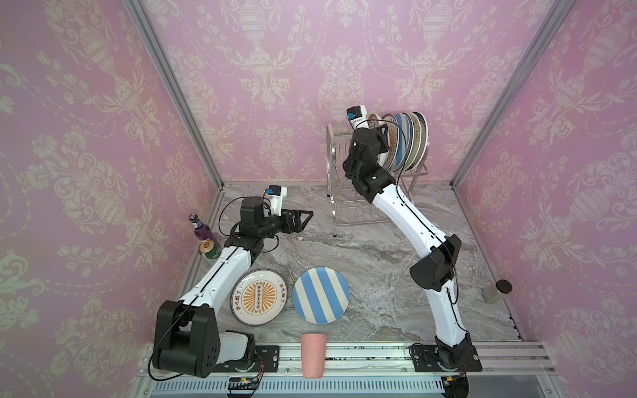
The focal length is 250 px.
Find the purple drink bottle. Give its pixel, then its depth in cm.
(202, 231), 89.3 cm
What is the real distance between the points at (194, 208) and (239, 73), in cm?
57.6
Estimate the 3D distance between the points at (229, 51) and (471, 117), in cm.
93.9
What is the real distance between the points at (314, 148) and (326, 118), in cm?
15.3
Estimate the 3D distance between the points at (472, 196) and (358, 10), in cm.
90.2
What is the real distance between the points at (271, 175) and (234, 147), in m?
0.222
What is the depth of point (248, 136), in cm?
106.8
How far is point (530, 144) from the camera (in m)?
0.830
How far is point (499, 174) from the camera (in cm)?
97.2
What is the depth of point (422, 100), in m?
0.942
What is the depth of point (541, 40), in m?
0.754
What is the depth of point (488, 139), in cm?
103.2
